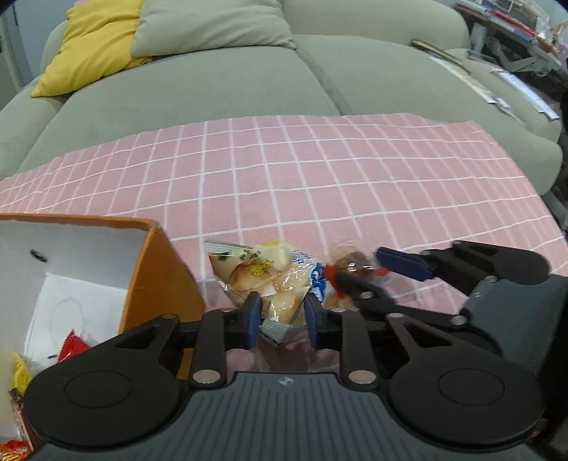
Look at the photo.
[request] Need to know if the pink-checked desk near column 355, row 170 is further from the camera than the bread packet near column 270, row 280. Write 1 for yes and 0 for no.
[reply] 1
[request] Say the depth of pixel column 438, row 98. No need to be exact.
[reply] 0.48 m from the camera.
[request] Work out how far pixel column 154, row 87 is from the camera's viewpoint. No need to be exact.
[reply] 0.44 m from the camera.
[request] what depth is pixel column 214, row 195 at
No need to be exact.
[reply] Pixel column 214, row 195 sits about 0.28 m away.
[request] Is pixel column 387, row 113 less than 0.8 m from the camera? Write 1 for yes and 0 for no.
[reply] 1
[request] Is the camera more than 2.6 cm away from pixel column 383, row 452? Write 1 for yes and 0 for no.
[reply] 1
